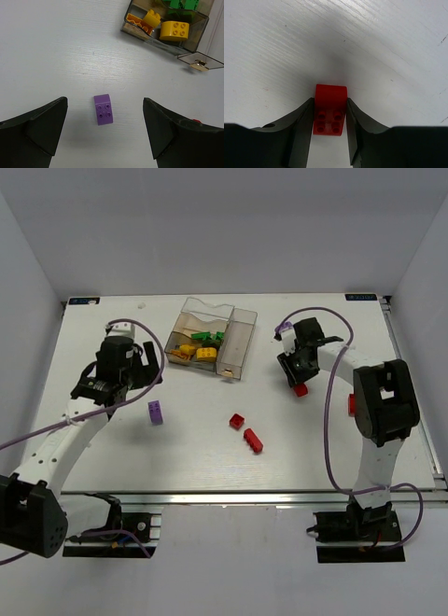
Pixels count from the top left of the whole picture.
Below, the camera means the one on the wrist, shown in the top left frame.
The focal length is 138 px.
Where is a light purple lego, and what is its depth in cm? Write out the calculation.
Pixel: (103, 113)
Edge pixels: (101, 95), (105, 124)
Span in pixels = √((105 − 101)² + (124 − 95)²) = 29 px
True span ≈ 6.0 cm
Distance from the camera = focal length × true span ÷ span in pixels = 138 × 6.0 ÷ 29 = 28.6 cm
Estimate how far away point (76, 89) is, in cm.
30.5
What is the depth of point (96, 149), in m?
0.308
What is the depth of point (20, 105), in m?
0.289
